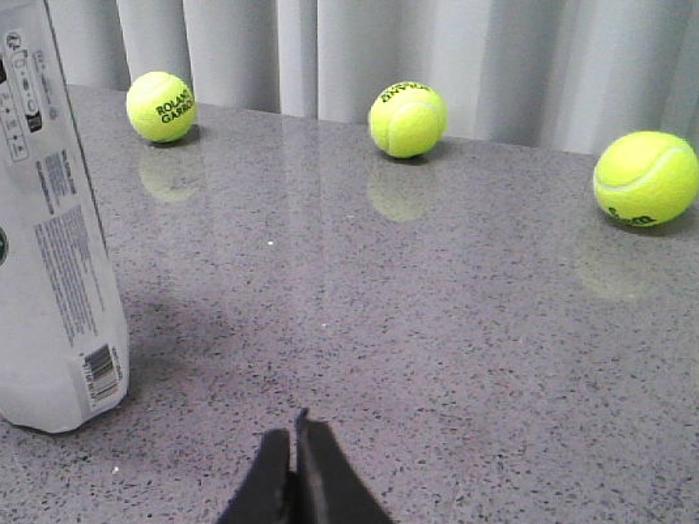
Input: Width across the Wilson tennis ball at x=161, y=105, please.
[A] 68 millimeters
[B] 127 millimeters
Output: [A] 68 millimeters
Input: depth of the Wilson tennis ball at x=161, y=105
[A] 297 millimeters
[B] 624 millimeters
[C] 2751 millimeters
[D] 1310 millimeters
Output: [B] 624 millimeters
